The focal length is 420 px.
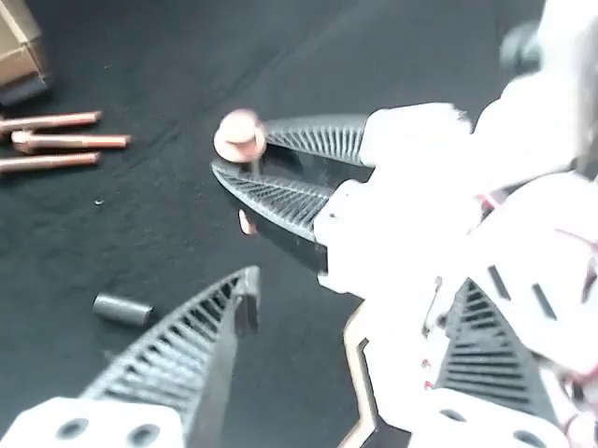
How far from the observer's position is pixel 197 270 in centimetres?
32.4

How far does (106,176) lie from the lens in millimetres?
334

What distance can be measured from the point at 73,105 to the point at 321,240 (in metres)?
0.283

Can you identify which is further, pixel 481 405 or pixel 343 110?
pixel 343 110

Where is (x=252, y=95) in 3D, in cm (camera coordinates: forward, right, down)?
(38.8, -3.5, -11.1)

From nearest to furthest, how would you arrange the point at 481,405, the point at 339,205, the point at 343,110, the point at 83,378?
1. the point at 481,405
2. the point at 339,205
3. the point at 83,378
4. the point at 343,110

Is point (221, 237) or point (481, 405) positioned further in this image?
point (221, 237)

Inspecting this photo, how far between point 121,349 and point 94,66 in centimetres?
23.5

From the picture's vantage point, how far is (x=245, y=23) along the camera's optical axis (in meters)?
0.414

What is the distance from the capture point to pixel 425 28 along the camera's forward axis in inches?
18.19

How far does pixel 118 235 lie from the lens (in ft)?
1.052

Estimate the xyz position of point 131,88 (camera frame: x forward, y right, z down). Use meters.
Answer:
(0.363, -0.136, -0.110)

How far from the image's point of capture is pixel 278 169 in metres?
0.195

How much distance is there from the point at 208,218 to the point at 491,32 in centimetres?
38.7

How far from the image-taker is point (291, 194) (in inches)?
7.13

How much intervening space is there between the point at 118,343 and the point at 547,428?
28.3 centimetres

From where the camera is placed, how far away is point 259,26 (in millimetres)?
416
